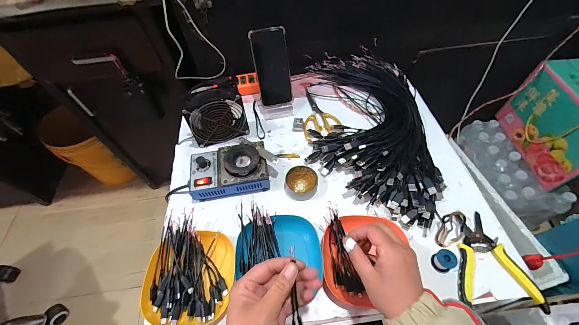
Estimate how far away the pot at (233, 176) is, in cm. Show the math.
Opposite edges: (188, 180), (268, 167)
True size parallel to the image plane ≈ 16.1 cm
Apparent size = sqrt((268 - 188)^2 + (180 - 167)^2) = 81 px
Focal length ≈ 260 px
Depth = focal length * true size / apparent size = 260 * 16.1 / 81 = 51.7 cm
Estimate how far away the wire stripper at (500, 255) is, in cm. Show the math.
Opposite edges: (473, 216), (550, 312)
True size parallel to the image plane ≈ 20.2 cm
Apparent size = sqrt((550 - 473)^2 + (312 - 216)^2) = 123 px
Depth = focal length * true size / apparent size = 260 * 20.2 / 123 = 42.7 cm
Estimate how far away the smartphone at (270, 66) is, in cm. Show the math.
Opposite edges: (265, 27), (278, 104)
True size parallel to the image plane ≈ 17.8 cm
Apparent size = sqrt((278 - 265)^2 + (104 - 27)^2) = 78 px
Depth = focal length * true size / apparent size = 260 * 17.8 / 78 = 59.3 cm
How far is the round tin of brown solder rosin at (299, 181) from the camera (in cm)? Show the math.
Opposite edges: (301, 165), (301, 200)
True size parallel to the image plane ≈ 7.0 cm
Apparent size = 200 - 165 = 35 px
Depth = focal length * true size / apparent size = 260 * 7.0 / 35 = 52.0 cm
